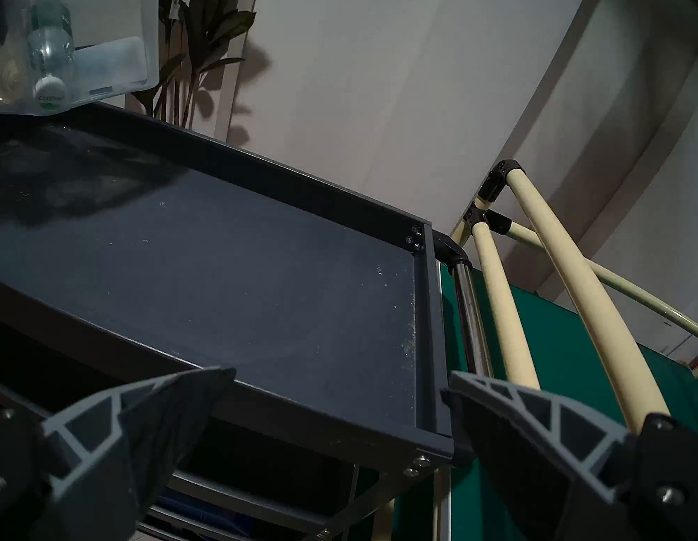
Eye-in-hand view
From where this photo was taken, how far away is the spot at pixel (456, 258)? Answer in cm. 49.1
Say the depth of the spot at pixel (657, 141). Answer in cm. 168.1
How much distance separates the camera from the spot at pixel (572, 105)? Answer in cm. 167.7
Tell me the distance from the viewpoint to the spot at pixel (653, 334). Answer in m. 2.363
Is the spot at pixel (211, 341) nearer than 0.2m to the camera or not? no
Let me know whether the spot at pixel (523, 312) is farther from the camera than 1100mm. no
